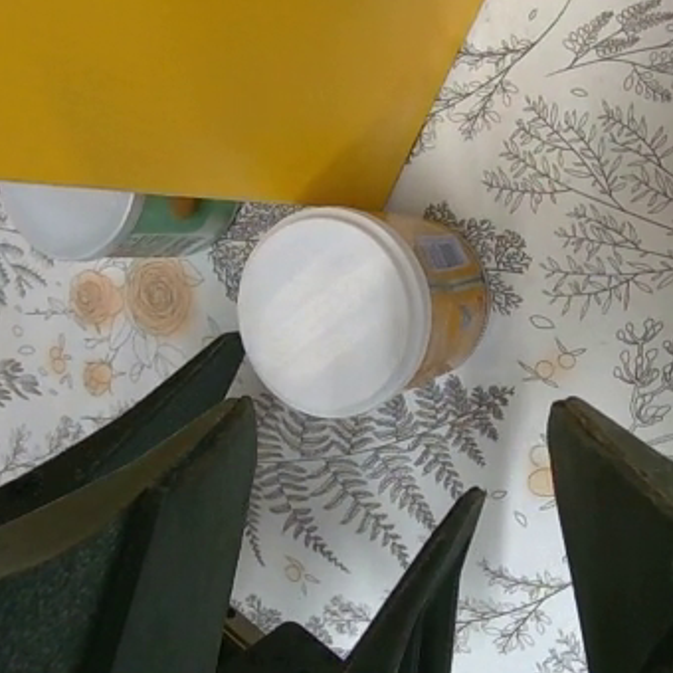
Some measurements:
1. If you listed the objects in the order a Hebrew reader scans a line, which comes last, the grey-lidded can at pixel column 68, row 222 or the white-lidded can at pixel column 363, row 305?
the grey-lidded can
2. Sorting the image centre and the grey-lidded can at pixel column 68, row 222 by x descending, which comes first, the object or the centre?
the centre
